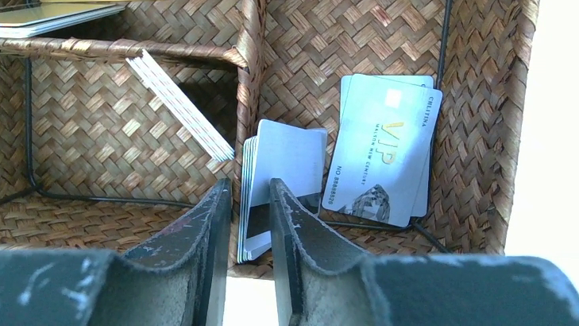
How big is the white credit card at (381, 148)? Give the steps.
Physical size ≈ 8.4 cm
Edges: (366, 217), (397, 82)
Size in the image = sqrt((397 - 366)^2 + (217 - 82)^2) = 139 px
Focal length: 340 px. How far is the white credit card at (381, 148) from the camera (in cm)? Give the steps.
Depth = focal length * physical size / size in the image = 340 * 8.4 / 139 = 20.5 cm
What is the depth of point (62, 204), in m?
0.220
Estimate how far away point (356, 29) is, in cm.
20.7
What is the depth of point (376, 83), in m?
0.205
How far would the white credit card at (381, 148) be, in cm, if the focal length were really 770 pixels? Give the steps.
Depth = focal length * physical size / size in the image = 770 * 8.4 / 139 = 46.5 cm
